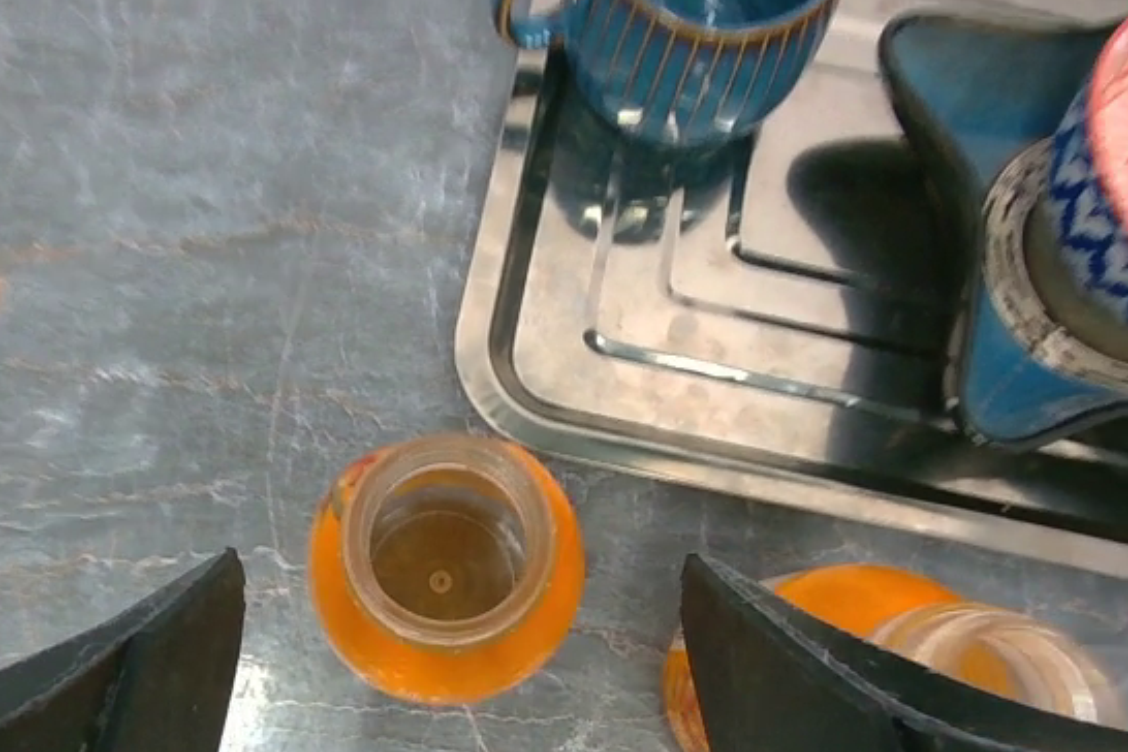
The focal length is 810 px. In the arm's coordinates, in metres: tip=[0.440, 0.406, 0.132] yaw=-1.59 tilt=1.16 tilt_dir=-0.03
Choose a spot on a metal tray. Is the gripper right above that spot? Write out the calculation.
Metal tray: pixel (717, 323)
Spot straight below the gripper: (456, 629)
Error right in the picture ≈ 0.088 m
Error up in the picture ≈ 0.101 m
Picture right, in the arm's axes = (cos(yaw), sin(yaw)) = (cos(-1.59), sin(-1.59)) = (-0.019, -1.000)
Picture up, in the arm's axes = (-sin(yaw), cos(yaw)) = (1.000, -0.019)
Move = error right · picture right + error up · picture up = 0.088 · (-0.019, -1.000) + 0.101 · (1.000, -0.019) = (0.099, -0.090) m
Target = tip + move = (0.440, 0.406) + (0.099, -0.090) = (0.539, 0.316) m
Length of the move = √(0.099² + (-0.090)²) = 0.134 m
Lined up (within 0.02 m)? 0.134 ≥ 0.02, so no
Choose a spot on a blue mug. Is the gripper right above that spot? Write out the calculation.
Blue mug: pixel (686, 54)
Spot straight below the gripper: (456, 629)
Error right in the picture ≈ 0.066 m
Error up in the picture ≈ 0.158 m
Picture right, in the arm's axes = (cos(yaw), sin(yaw)) = (cos(-1.59), sin(-1.59)) = (-0.019, -1.000)
Picture up, in the arm's axes = (-sin(yaw), cos(yaw)) = (1.000, -0.019)
Move = error right · picture right + error up · picture up = 0.066 · (-0.019, -1.000) + 0.158 · (1.000, -0.019) = (0.157, -0.069) m
Target = tip + move = (0.440, 0.406) + (0.157, -0.069) = (0.597, 0.337) m
Length of the move = √(0.157² + (-0.069)²) = 0.171 m
Lined up (within 0.02 m)? 0.171 ≥ 0.02, so no
